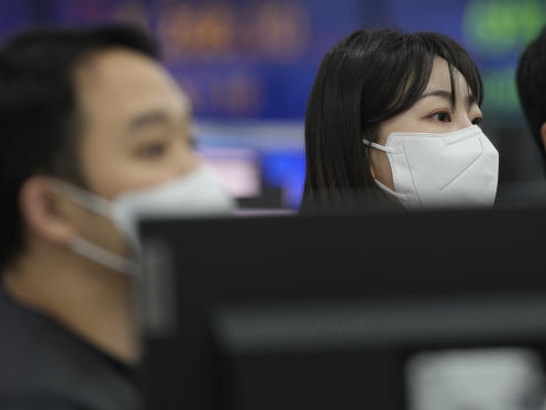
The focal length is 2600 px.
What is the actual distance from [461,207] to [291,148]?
6.91 metres

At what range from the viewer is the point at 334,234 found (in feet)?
5.94

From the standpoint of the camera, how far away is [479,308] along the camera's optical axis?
180 cm

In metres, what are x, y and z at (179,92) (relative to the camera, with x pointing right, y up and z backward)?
(-0.09, 0.11, -2.57)

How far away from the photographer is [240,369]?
1757 mm

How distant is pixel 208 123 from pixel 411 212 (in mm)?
7642

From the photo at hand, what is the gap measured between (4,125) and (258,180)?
19.7ft

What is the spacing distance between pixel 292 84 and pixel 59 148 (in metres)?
6.91

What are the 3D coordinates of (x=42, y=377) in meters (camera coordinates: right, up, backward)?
(-0.20, -0.15, -2.29)

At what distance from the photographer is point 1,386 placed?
7.39ft

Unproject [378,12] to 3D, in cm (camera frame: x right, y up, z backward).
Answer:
(37, 68, -915)

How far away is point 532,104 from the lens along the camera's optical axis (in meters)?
4.89

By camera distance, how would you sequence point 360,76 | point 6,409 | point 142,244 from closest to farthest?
point 142,244, point 6,409, point 360,76

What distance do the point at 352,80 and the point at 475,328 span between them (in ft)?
8.26

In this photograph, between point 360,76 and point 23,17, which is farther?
point 23,17

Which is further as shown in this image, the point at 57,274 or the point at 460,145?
the point at 460,145

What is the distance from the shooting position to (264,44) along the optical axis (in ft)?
31.0

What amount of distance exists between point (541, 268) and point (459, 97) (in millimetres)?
2579

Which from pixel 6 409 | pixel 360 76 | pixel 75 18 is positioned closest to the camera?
pixel 6 409

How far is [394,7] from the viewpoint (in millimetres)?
9081

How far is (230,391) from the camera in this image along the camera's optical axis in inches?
69.7

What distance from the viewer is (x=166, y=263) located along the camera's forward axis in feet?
5.85

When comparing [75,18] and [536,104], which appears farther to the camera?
[75,18]
